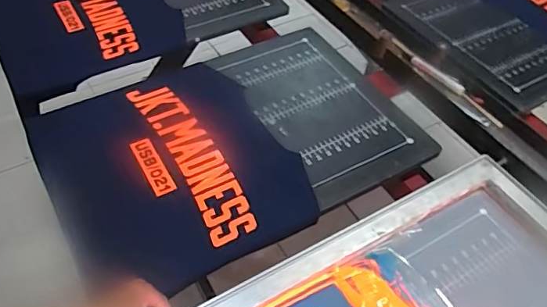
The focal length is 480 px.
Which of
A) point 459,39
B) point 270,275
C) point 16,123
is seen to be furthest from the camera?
point 16,123

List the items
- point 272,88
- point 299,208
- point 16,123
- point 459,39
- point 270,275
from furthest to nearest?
1. point 16,123
2. point 459,39
3. point 272,88
4. point 299,208
5. point 270,275

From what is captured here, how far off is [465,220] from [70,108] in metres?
0.668

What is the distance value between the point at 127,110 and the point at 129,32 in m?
0.214

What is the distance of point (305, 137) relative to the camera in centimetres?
80.4

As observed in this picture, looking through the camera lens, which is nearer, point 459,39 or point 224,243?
point 224,243

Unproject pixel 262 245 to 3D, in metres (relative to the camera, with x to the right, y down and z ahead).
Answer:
(-0.016, 0.132, 0.690)

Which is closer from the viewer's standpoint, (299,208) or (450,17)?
(299,208)

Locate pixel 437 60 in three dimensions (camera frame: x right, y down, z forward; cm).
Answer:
(32.0, -18.2, 93.9)

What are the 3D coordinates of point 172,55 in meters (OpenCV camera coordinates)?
(-0.202, -0.195, 0.938)

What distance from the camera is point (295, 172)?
2.486ft

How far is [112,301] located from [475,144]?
62.9 cm

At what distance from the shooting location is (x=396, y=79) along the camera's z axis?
3.169 feet

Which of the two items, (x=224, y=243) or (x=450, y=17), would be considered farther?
(x=450, y=17)

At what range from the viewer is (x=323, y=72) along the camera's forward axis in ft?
2.982

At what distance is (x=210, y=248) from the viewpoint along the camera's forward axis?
66.3 centimetres

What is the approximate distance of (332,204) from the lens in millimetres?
738

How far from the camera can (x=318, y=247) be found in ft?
2.129

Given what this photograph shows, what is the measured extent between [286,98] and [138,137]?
26.9cm

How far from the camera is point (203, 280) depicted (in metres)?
0.651

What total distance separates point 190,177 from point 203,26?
0.392 metres

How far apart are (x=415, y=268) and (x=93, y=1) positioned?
0.847 meters

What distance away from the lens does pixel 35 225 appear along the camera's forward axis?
63.50 inches
